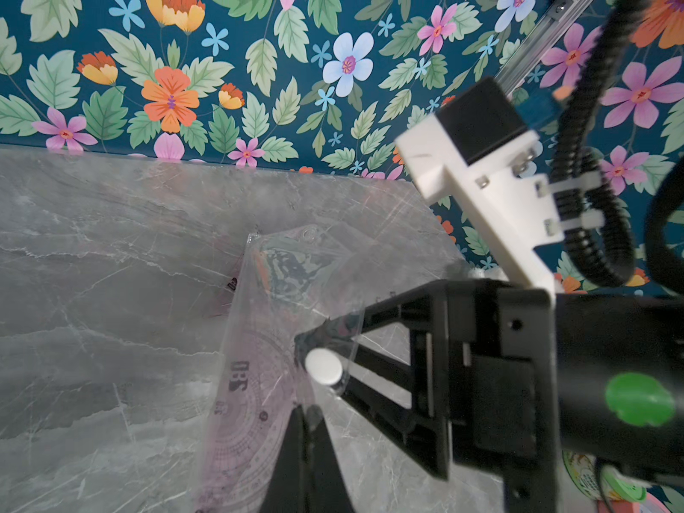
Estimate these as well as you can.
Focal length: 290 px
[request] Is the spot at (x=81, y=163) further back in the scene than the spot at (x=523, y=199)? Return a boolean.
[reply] True
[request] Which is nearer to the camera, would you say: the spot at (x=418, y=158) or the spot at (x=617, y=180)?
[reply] The spot at (x=418, y=158).
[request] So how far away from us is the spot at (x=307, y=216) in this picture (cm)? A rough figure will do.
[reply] 48 cm from the camera.
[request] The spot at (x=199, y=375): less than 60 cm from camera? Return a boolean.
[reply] True
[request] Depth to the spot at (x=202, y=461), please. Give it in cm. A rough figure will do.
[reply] I'd estimate 23 cm.
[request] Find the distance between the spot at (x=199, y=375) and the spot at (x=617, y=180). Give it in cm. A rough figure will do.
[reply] Around 68 cm, point to point.
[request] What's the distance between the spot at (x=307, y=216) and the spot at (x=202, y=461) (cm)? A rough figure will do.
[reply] 35 cm or so.
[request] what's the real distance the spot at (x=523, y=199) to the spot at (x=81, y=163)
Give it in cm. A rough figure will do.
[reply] Approximately 46 cm.
